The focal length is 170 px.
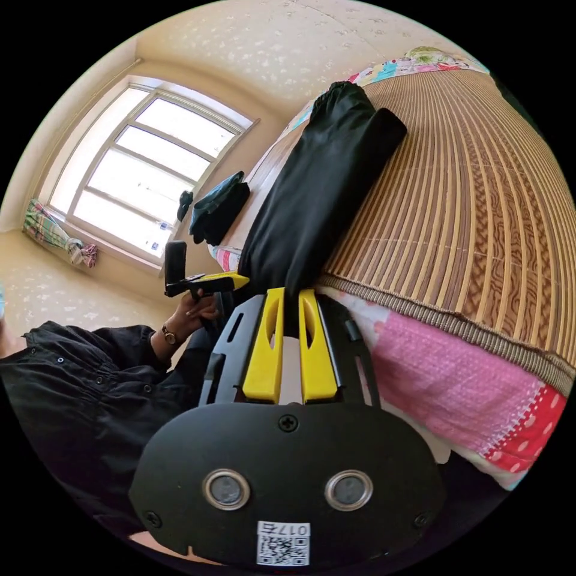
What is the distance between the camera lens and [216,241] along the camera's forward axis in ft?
2.249

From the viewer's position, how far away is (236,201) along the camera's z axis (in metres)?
0.643

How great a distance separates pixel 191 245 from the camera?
1.330 metres

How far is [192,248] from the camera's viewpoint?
1.340m

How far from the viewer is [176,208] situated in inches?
49.39

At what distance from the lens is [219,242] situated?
0.701m

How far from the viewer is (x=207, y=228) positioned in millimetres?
629

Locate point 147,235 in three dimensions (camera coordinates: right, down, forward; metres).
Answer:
(-1.324, -0.556, 1.188)

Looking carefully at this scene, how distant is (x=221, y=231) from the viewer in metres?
0.671

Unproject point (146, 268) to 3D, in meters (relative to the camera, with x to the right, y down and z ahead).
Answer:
(-1.260, -0.233, 1.163)

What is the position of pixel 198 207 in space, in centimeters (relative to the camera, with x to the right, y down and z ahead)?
(-36.3, -34.7, 56.2)

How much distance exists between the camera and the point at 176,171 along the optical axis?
1.114m
